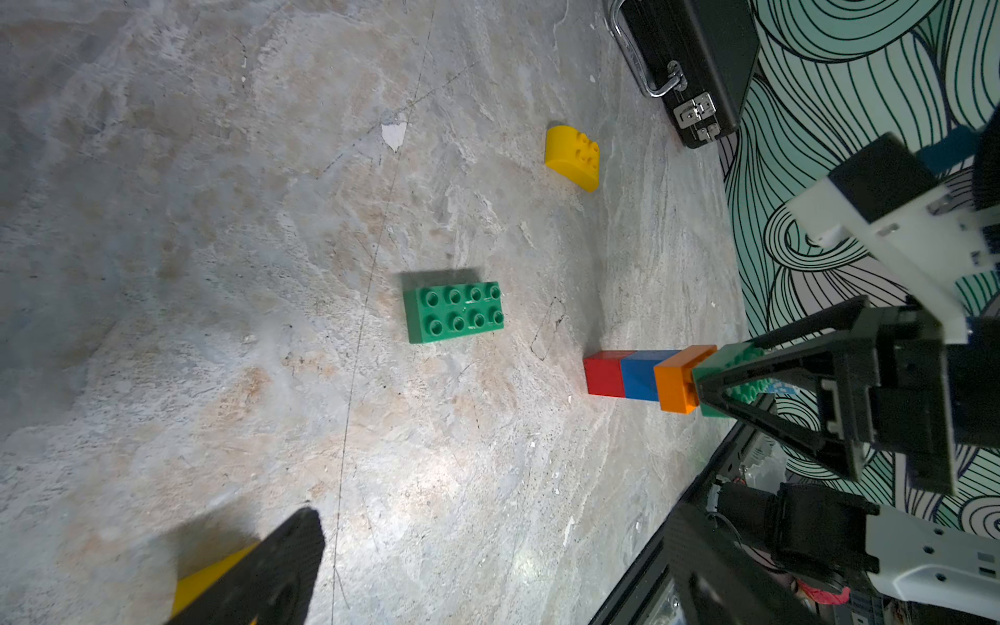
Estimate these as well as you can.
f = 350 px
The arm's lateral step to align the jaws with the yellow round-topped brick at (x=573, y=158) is 2.8 inches right.
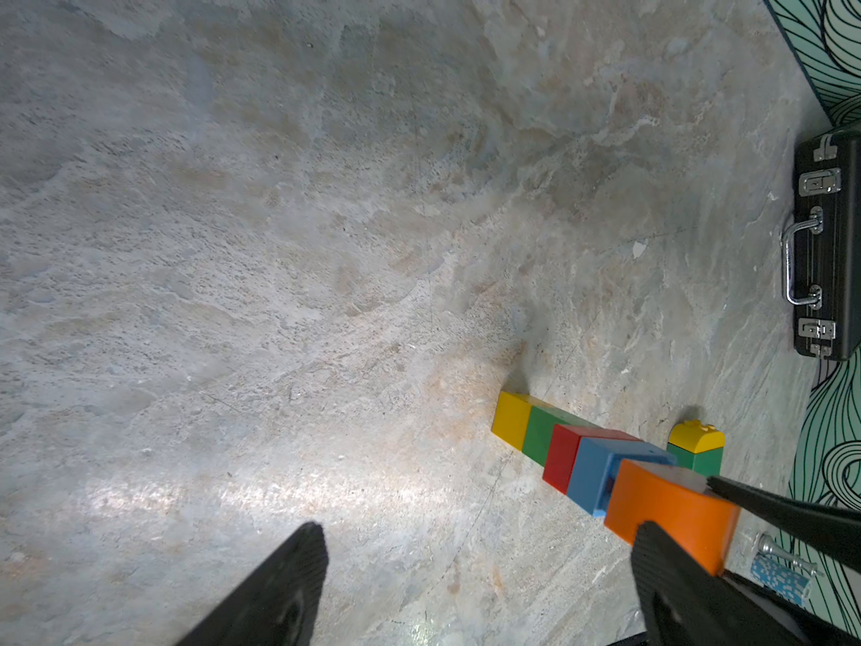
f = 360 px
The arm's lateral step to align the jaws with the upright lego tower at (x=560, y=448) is 1.9 inches right.
